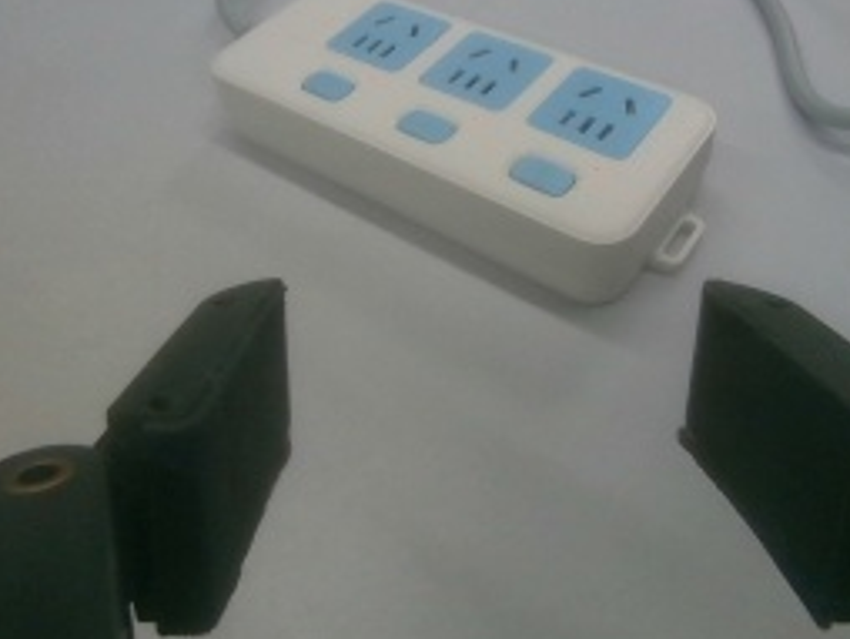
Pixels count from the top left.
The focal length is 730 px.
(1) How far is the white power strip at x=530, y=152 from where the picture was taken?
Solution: approximately 21.6 cm
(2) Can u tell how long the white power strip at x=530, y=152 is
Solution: approximately 17.3 cm
